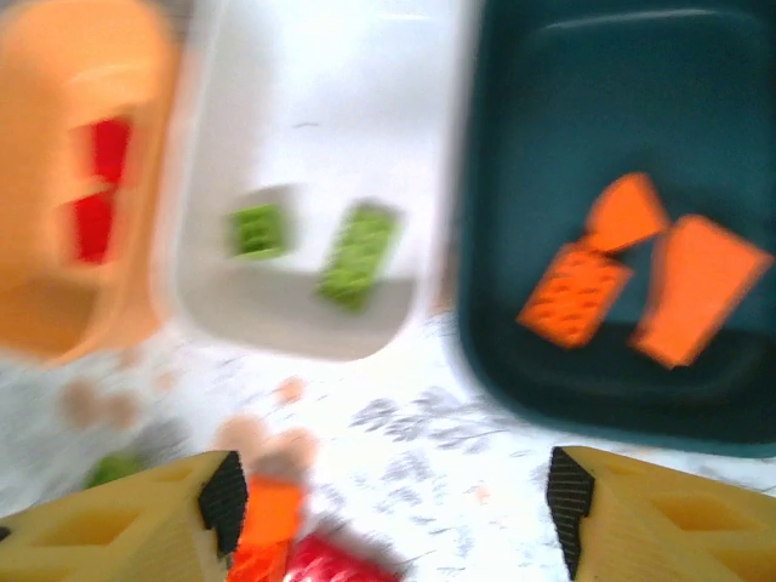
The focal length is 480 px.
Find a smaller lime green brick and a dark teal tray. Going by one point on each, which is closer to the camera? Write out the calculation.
Smaller lime green brick: at (260, 237), depth ≈ 30.7 cm
Dark teal tray: at (597, 90), depth ≈ 27.4 cm
Compare the depths: 27.4 < 30.7
Closer: dark teal tray
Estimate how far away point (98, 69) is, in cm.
37.0
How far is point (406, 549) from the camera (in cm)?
28.1
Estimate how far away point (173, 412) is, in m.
0.337
